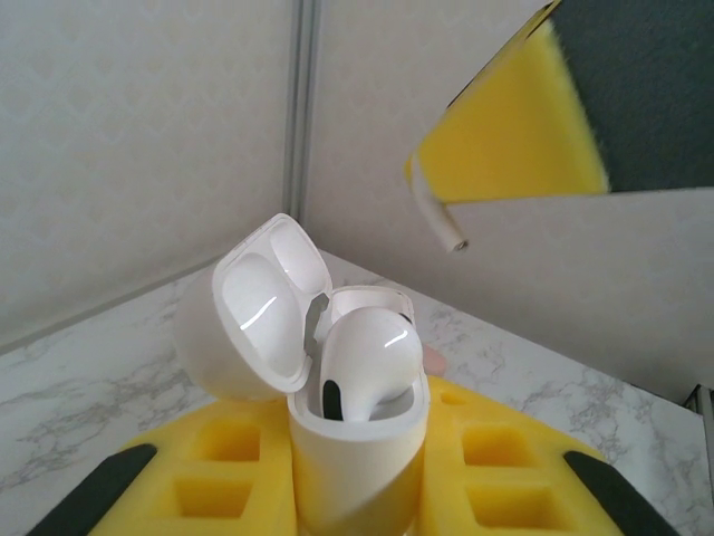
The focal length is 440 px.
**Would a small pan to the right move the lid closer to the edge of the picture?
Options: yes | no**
yes

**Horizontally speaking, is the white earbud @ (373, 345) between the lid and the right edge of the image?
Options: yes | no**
yes

